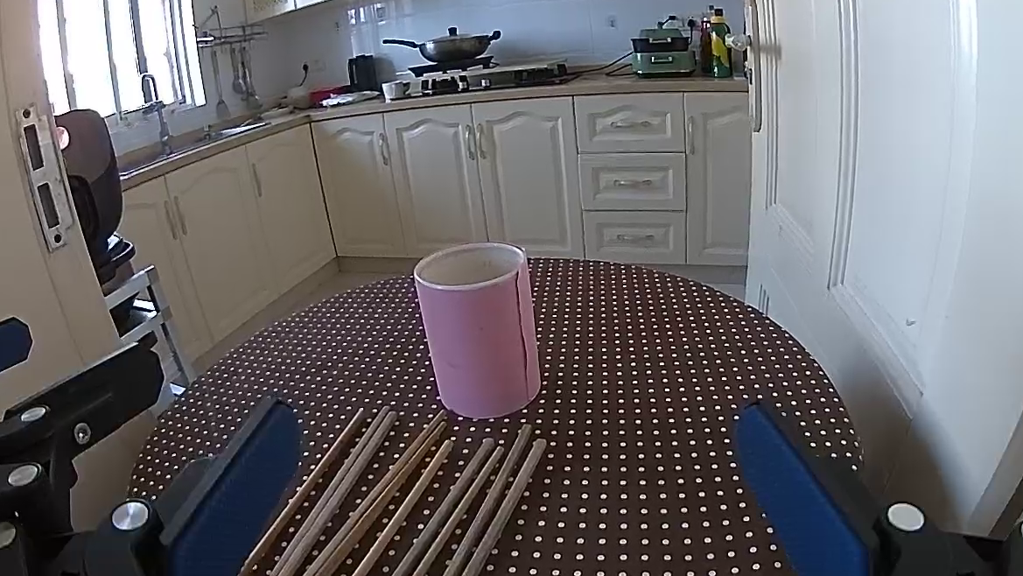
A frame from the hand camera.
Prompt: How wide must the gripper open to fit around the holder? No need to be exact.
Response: About 7 cm

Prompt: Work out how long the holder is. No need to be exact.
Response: About 13 cm

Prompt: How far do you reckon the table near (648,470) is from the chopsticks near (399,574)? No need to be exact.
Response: About 16 cm

